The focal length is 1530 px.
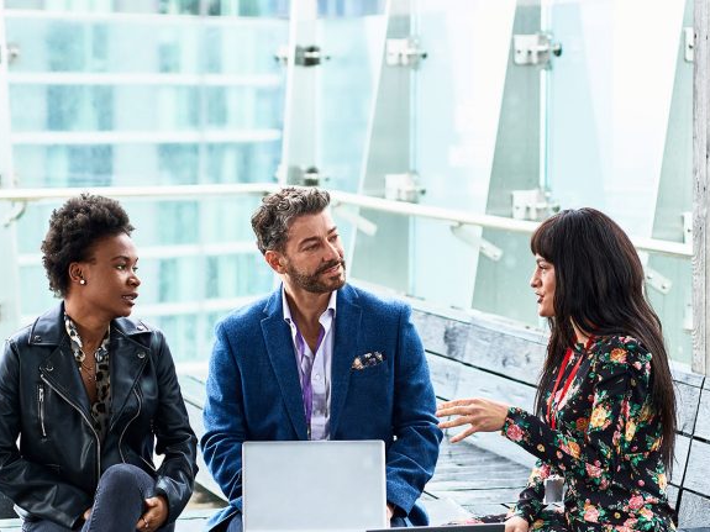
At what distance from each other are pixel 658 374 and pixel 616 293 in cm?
19

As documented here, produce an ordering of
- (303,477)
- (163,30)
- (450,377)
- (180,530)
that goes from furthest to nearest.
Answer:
(163,30) → (450,377) → (180,530) → (303,477)

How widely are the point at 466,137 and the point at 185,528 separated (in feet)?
8.20

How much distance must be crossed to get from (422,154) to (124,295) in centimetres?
308

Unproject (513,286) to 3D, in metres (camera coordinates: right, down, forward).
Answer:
(0.55, 0.07, 5.31)

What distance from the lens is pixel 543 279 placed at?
303cm

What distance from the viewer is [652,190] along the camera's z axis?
15.2 feet

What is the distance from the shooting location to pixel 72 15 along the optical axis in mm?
7168

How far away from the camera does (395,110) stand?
6.47 metres

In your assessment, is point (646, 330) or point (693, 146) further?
point (693, 146)

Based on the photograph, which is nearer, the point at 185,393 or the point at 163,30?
the point at 185,393

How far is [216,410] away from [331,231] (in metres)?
0.47

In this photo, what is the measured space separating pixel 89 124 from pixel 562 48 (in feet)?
9.34

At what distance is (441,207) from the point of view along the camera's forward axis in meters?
5.96

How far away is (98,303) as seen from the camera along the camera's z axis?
10.7 feet

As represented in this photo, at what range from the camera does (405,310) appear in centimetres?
338

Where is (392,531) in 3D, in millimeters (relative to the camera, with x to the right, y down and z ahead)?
(65, 469, 2701)

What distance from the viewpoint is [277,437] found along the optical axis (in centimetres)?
332

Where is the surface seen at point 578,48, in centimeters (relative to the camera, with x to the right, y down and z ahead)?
(74, -72, 509)

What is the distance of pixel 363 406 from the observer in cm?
331

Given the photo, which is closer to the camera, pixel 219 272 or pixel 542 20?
pixel 542 20

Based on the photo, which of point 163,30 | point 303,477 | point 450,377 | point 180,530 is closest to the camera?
point 303,477

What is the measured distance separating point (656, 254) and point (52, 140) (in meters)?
3.52
